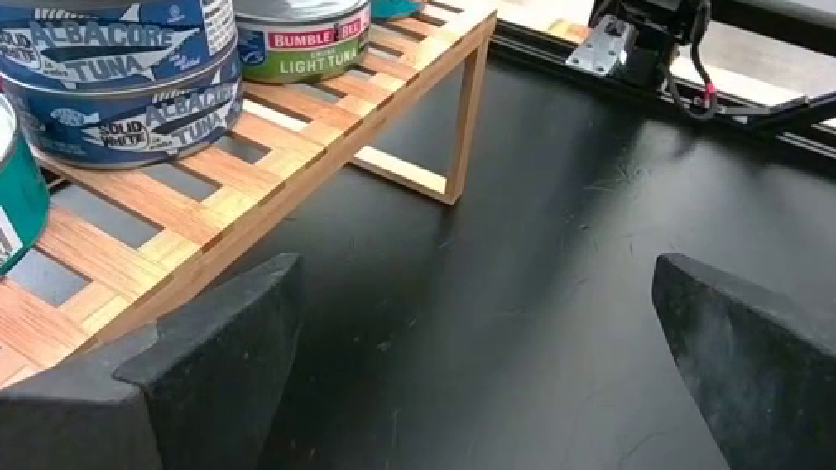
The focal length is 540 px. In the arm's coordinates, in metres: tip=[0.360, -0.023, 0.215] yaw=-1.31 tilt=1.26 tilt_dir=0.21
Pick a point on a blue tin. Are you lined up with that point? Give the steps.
Blue tin: pixel (124, 38)
Going straight down, the gripper lands: below the image
Error right in the image ≈ -0.109 m
Error up in the image ≈ 0.085 m
Image right, in the arm's axes = (cos(yaw), sin(yaw)) = (cos(-1.31), sin(-1.31)) = (0.258, -0.966)
Image up, in the arm's axes = (-sin(yaw), cos(yaw)) = (0.966, 0.258)
Move = error right × image right + error up × image up = -0.109 × (0.258, -0.966) + 0.085 × (0.966, 0.258) = (0.054, 0.127) m
Target = tip + move = (0.360, -0.023) + (0.054, 0.127) = (0.414, 0.104) m
Length of the move = √(0.054² + 0.127²) = 0.138 m
Lined up (within 0.02 m)? 0.138 ≥ 0.02, so no
